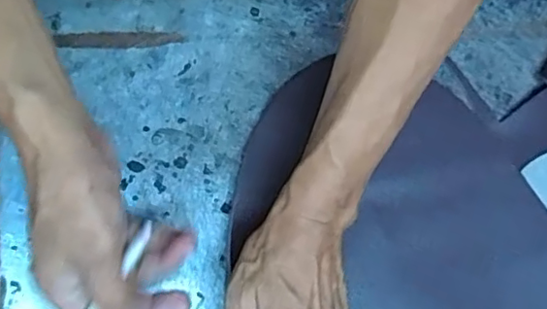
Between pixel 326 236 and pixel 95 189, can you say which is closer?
pixel 95 189

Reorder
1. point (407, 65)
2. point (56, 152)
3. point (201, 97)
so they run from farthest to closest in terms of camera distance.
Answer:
point (201, 97), point (407, 65), point (56, 152)

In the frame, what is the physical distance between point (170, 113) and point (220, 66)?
55 millimetres

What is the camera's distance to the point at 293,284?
0.382m

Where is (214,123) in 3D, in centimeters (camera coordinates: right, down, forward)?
(-4.7, -2.5, 45.0)

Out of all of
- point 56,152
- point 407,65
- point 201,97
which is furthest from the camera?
point 201,97

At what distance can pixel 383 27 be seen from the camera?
0.363 meters

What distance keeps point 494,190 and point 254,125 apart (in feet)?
0.656

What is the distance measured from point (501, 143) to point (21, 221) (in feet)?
1.253

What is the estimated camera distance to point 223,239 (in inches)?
17.38

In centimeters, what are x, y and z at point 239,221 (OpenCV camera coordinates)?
(-2.7, 4.7, 42.6)

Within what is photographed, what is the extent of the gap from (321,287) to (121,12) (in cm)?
25.1

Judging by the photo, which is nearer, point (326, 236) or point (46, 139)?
point (46, 139)

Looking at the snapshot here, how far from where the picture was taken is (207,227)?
0.440 meters

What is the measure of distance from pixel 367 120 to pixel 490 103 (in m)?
0.177

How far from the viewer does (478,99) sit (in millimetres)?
504

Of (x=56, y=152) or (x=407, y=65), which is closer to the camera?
(x=56, y=152)

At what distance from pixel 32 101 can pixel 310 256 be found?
0.658 feet

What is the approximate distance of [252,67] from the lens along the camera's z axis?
463mm

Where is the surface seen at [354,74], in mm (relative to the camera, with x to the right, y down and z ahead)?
(51, -53, 379)

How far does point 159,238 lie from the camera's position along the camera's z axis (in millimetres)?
373

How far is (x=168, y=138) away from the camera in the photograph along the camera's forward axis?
0.440 m

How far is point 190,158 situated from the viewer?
0.442 metres
